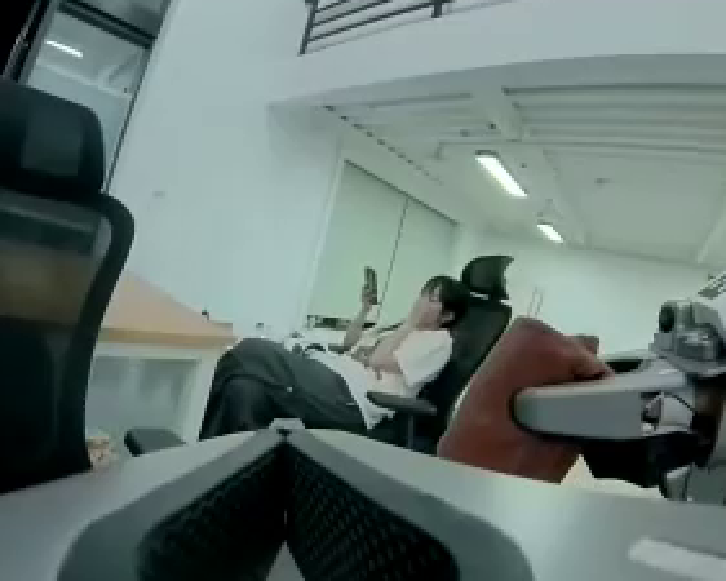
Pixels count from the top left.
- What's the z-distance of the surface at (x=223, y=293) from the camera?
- roughly 341 centimetres
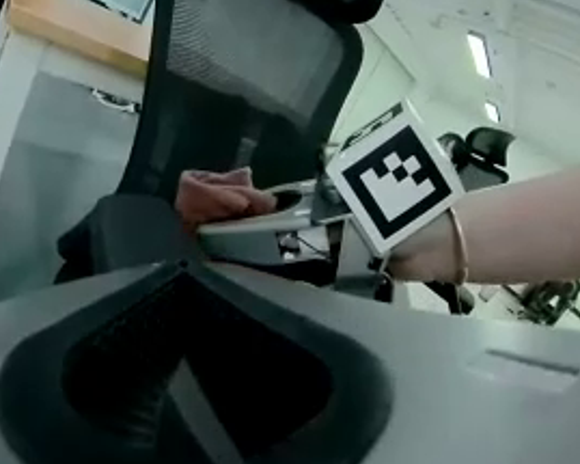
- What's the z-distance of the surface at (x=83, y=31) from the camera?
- roughly 31 centimetres
